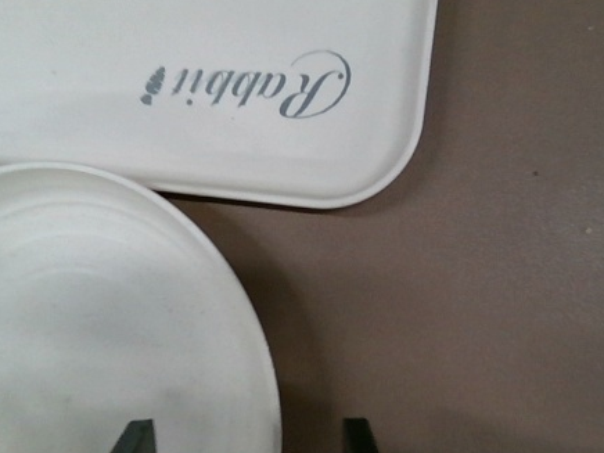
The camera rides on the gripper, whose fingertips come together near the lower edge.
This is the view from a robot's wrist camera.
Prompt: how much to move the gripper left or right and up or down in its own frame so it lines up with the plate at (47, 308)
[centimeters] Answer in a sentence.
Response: The in-plane displacement from the gripper axis to the plate at (47, 308) amounts to 8.1 cm left and 3.1 cm up.

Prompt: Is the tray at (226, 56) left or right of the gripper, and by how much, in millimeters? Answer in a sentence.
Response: The left-right offset of the tray at (226, 56) with respect to the end effector is 11 mm left.

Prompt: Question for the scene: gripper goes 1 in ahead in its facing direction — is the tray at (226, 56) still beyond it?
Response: Yes.

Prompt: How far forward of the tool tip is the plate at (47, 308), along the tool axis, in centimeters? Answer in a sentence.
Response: In the gripper's forward direction, the gap from the tips to the plate at (47, 308) measures 5.0 cm.

